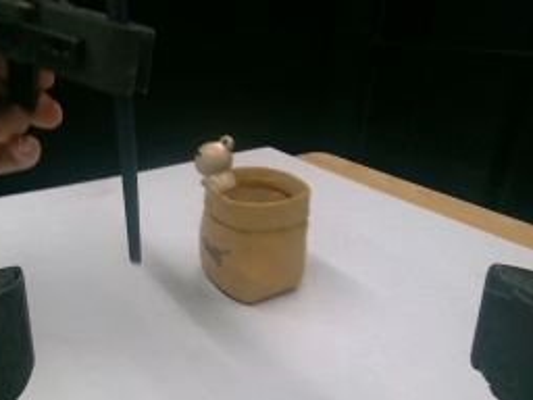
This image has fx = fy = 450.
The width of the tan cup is 0.07 metres.
